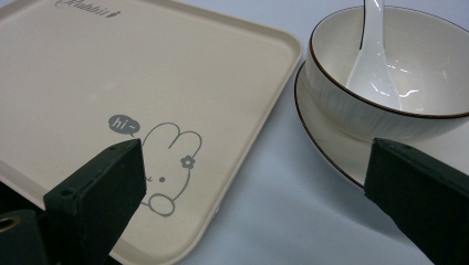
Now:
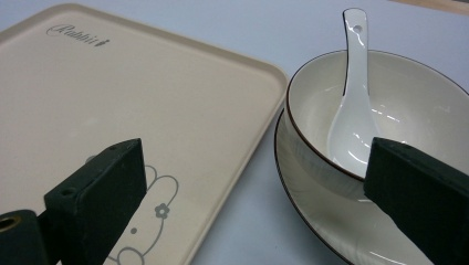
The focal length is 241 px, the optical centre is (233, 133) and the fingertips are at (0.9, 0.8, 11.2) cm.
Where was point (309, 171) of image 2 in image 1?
[332, 115]
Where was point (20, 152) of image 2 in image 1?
[43, 113]
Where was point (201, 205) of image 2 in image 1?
[226, 156]
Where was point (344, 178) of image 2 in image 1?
[369, 112]
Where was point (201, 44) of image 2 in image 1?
[213, 14]
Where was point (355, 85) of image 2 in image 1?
[371, 42]
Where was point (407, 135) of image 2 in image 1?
[420, 86]
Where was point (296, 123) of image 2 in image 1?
[323, 66]
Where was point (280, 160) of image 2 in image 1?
[302, 112]
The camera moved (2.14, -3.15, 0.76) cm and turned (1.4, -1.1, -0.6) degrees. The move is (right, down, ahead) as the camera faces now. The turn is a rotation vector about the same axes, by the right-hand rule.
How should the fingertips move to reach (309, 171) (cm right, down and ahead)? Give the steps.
Same point in image 1: (332, 115)
Lens distortion: small
Corrected for the turn = (332, 115) rotated by (-1.4, 1.1, 0.6) degrees = (337, 122)
Shift in y = 122 - 171 = -49 px
Pixels from centre = 122 - 133 = -11 px
Depth = (focal length · move down - pixels from centre · move ahead) / shift = (241 · (-3.15) - (-11) · 0.76) / (-49) = (-759.15 - (-8.36)) / (-49) = -750.79 / (-49) = 15.3 cm
Right of the camera = (x - centre x) · depth / focal length = (309 - 233) · 15.3 / 241 = 4.8 cm
Down from the camera = (y - centre y) · depth / focal length = (171 - 133) · 15.3 / 241 = 2.4 cm
Offset = (right, down, depth) - fingertips = (4.8, 2.4, 15.3) - (0.9, 0.8, 11.2) = (3.9, 1.6, 4.1) cm
Would the fingertips close on that exact spot? no
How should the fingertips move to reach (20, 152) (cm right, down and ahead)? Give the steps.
Same point in image 1: (43, 113)
Lens distortion: small
Corrected for the turn = (43, 113) rotated by (-1.4, 1.1, 0.6) degrees = (51, 117)
Shift in y = 117 - 152 = -35 px
Pixels from centre = 117 - 133 = -16 px
Depth = (focal length · move down - pixels from centre · move ahead) / shift = (241 · (-3.15) - (-16) · 0.76) / (-35) = (-759.15 - (-12.16)) / (-35) = -746.99 / (-35) = 21.3 cm
Right of the camera ≈ -19.1 cm
Down from the camera ≈ 1.8 cm
Offset = (right, down, depth) - fingertips = (-19.1, 1.8, 21.3) - (0.9, 0.8, 11.2) = (-20.0, 1.0, 10.1) cm
Would the fingertips close on that exact spot? no
